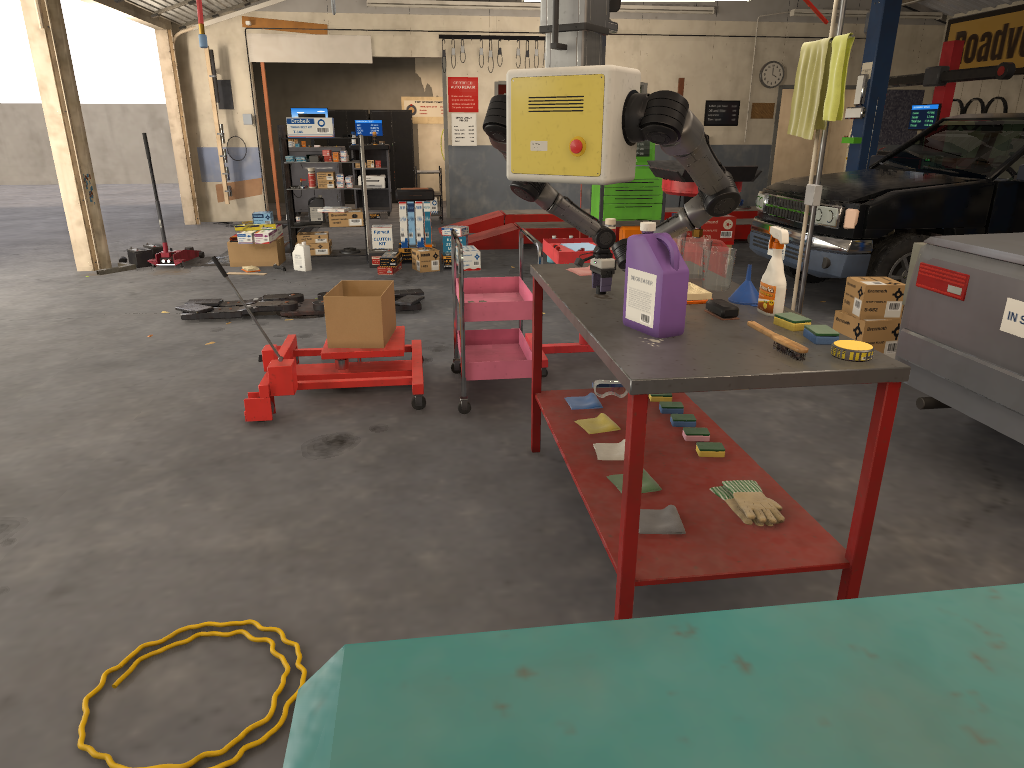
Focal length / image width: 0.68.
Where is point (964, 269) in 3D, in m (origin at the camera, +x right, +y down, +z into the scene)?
(1.874, -0.474, 2.920)

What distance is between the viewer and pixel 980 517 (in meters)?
2.768

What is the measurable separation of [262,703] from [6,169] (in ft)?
71.288

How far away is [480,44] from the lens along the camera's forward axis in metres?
11.005

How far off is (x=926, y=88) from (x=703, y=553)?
43.835 ft

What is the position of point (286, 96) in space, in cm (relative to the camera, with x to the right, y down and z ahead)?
(-434.4, -553.8, 1358.1)

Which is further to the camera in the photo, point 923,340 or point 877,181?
point 877,181

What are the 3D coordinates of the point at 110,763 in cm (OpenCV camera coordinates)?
(-95.7, 90.4, 168.0)

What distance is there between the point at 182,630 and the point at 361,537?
0.684 metres

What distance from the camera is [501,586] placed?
235.0 centimetres

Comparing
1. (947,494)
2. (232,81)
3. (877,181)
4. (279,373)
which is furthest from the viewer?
(232,81)

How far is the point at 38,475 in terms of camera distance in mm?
3096

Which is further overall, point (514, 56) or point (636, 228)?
point (514, 56)

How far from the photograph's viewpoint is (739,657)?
409 mm

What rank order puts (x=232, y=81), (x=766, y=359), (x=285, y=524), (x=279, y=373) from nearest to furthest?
(x=766, y=359) < (x=285, y=524) < (x=279, y=373) < (x=232, y=81)

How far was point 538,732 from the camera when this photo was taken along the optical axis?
35.8cm

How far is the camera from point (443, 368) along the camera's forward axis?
4.472 m

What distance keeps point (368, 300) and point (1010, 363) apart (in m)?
2.995

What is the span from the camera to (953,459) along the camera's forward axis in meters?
3.251

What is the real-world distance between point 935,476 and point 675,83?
10.078 metres

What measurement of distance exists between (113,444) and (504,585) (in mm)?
2197

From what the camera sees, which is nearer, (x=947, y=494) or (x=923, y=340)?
(x=947, y=494)

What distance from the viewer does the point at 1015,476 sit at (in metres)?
3.093
